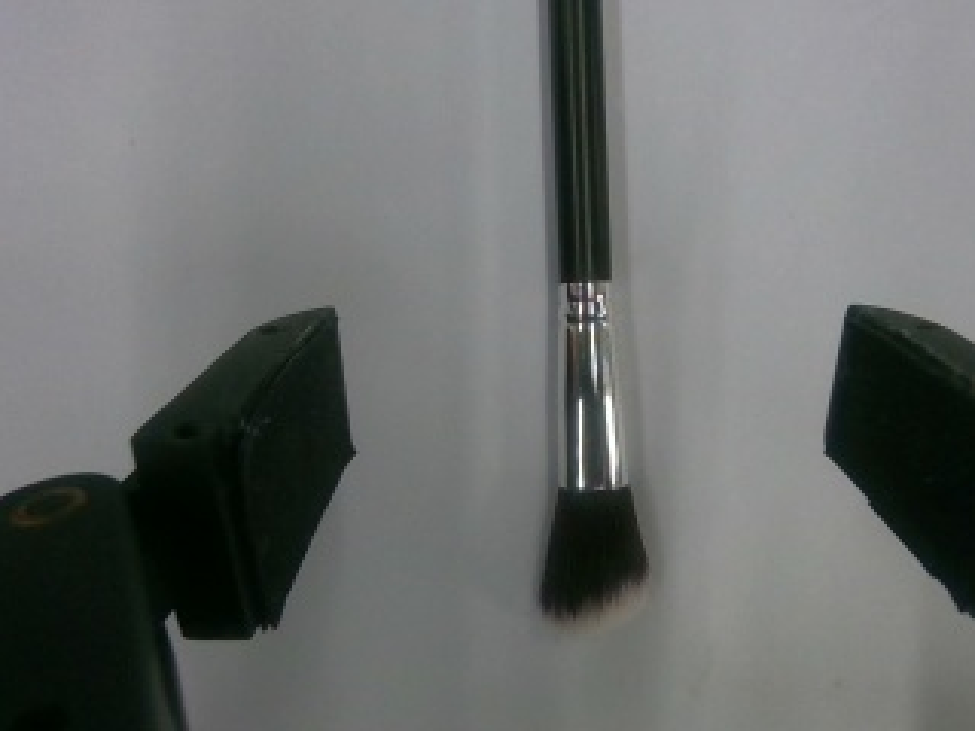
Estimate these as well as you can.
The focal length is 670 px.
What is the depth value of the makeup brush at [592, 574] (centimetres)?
15.4 cm, roughly.
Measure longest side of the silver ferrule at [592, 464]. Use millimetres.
47 mm or so.
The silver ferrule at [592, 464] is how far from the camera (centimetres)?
The depth is 15.5 cm.
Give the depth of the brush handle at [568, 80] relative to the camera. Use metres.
0.144 m from the camera.
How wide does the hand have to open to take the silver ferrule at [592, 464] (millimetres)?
13 mm, roughly.
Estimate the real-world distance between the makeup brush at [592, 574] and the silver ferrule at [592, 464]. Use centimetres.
2.6 cm
